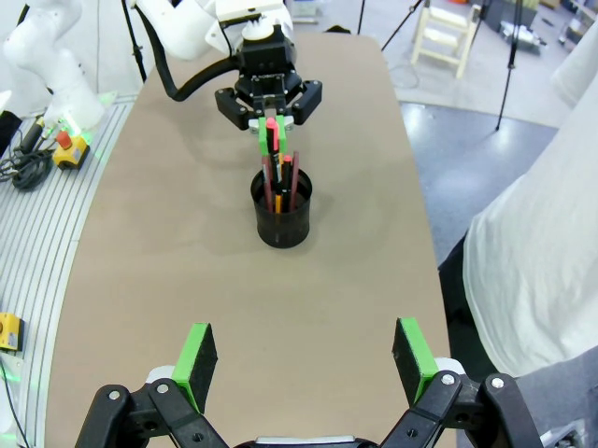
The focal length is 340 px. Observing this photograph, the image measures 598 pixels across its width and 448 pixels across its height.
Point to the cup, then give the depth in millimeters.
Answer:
[281, 217], 449 millimeters

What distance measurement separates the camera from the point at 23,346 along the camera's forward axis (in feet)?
1.727

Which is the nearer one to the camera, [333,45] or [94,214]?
[94,214]

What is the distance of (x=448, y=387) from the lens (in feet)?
0.316

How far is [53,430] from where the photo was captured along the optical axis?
0.350 metres

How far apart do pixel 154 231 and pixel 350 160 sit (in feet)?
1.196

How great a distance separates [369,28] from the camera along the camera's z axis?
2.630m

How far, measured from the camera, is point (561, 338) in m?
0.397

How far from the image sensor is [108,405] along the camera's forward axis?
0.297 ft

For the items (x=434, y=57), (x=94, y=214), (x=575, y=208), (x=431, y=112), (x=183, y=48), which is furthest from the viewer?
(x=434, y=57)

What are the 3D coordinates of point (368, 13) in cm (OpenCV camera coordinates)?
(67.3, -217.3, 281.1)

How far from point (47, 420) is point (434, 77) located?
9.456 ft

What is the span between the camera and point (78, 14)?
61.8 cm

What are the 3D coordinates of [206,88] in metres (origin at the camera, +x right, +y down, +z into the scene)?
(-0.214, -0.332, 0.705)

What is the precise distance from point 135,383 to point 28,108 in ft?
3.745

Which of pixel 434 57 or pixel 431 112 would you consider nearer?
pixel 431 112

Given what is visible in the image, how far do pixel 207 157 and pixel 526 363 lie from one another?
0.700 meters

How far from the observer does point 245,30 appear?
1.205ft
